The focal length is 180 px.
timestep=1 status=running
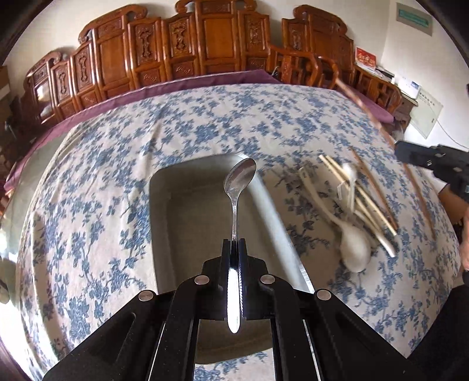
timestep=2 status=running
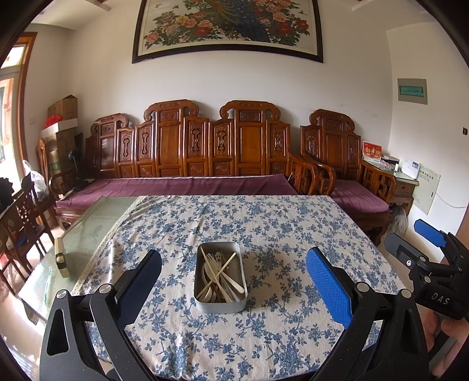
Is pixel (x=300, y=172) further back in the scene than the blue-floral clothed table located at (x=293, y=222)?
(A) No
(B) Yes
(B)
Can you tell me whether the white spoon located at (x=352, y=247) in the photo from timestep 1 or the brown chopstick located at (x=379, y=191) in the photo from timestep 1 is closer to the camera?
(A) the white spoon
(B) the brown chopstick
(A)
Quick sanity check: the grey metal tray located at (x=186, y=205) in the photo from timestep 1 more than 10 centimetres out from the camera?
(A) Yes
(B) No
(A)
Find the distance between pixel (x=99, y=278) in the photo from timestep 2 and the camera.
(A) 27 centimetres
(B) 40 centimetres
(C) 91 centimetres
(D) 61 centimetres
(B)
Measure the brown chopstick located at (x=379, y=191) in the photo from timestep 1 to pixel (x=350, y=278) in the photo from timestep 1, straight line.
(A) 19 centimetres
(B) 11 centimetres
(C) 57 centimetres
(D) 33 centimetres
(A)
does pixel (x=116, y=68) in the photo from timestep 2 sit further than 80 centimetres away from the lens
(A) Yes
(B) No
(A)
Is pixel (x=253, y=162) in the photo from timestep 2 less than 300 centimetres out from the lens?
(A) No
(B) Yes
(B)
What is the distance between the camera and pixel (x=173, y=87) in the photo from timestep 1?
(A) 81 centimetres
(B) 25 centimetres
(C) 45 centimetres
(A)
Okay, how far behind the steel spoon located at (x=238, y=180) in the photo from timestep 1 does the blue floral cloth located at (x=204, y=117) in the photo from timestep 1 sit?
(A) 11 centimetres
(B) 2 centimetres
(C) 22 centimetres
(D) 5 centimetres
(C)
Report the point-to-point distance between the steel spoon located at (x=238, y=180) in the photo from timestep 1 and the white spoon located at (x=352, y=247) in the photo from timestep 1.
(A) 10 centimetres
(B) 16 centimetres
(B)
